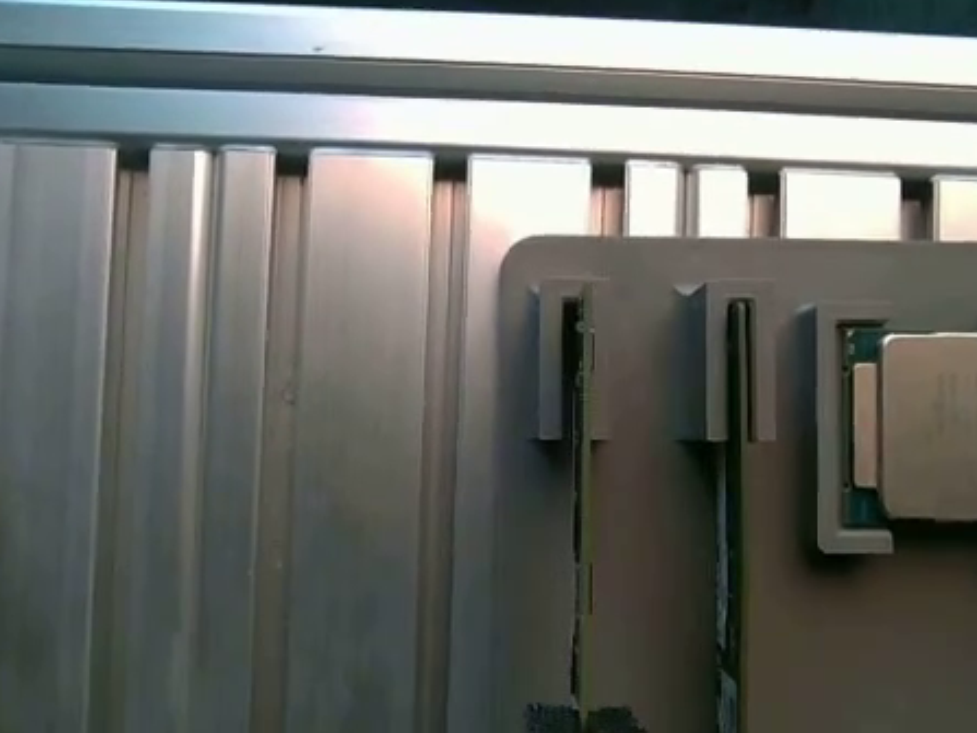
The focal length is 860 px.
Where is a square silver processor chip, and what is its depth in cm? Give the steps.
Position in the image: (960, 392)
Edge pixels: (960, 335), (960, 521)
Apparent span = 521 − 335 = 186 px
Actual span ≈ 4.3 cm
Depth = focal length × actual span ÷ apparent span = 860 × 4.3 ÷ 186 = 19.9 cm
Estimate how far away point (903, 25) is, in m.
1.112
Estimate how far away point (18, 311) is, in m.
0.212
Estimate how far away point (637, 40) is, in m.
0.221
